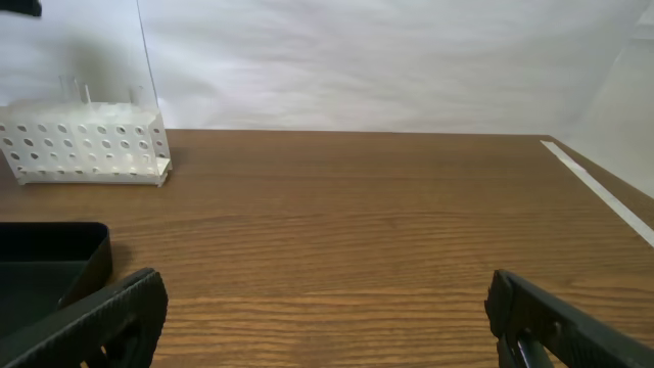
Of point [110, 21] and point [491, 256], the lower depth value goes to point [491, 256].
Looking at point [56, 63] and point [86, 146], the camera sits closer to point [86, 146].
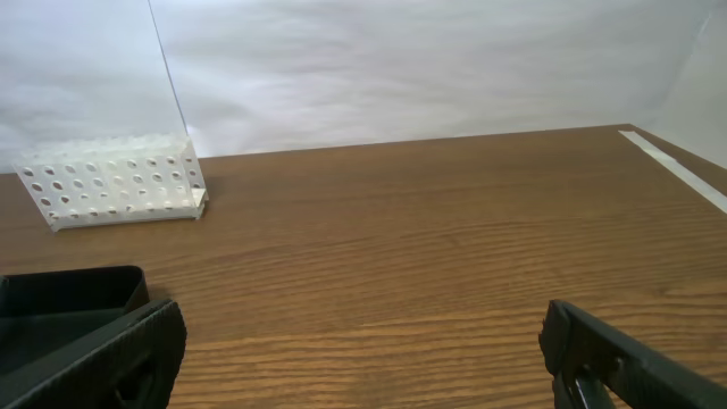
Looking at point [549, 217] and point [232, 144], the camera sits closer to point [549, 217].
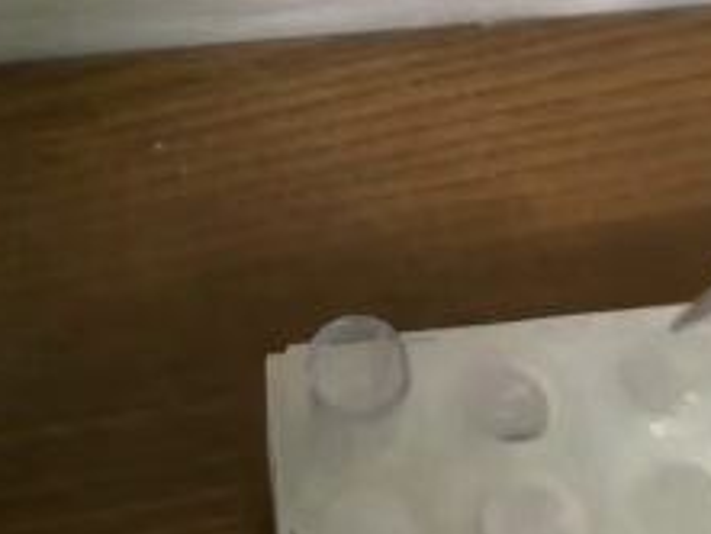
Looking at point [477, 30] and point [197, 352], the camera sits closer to point [197, 352].
